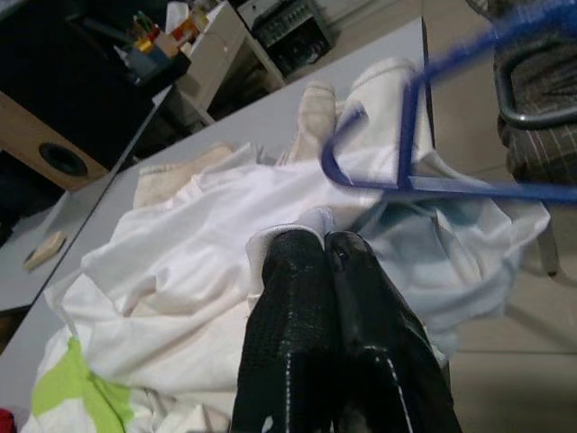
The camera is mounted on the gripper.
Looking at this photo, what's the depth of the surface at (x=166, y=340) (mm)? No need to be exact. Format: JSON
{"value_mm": 248}
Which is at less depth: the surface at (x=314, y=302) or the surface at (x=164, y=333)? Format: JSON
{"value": "surface at (x=314, y=302)"}
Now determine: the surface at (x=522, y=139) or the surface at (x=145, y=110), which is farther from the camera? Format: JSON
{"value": "surface at (x=145, y=110)"}
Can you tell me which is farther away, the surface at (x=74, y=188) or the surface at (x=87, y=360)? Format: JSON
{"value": "surface at (x=74, y=188)"}
